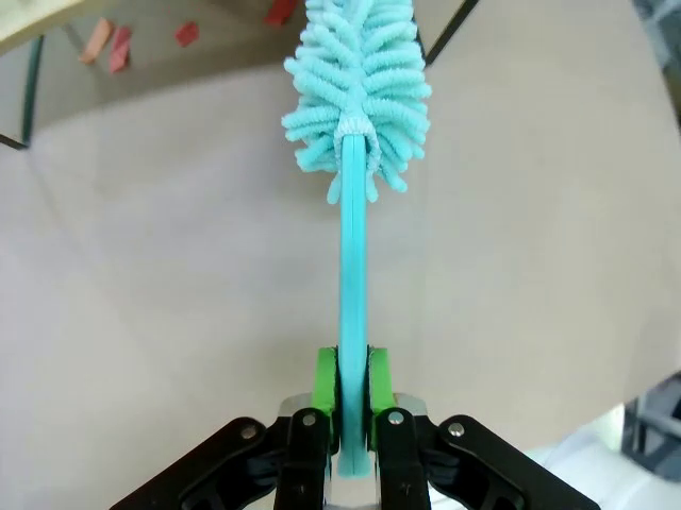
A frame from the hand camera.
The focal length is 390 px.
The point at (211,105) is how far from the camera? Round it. roughly 30 cm
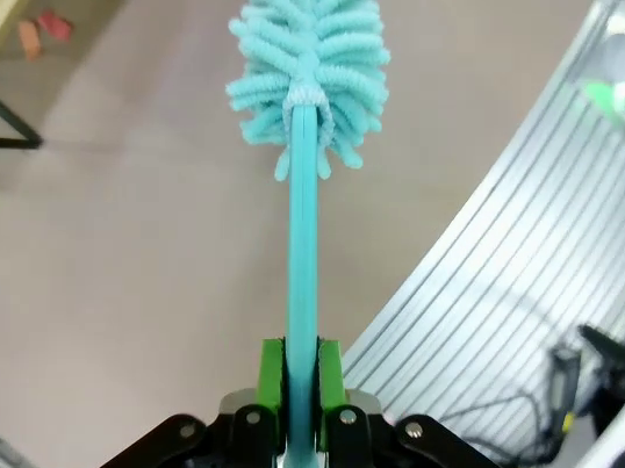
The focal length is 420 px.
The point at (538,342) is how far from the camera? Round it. roughly 60 cm
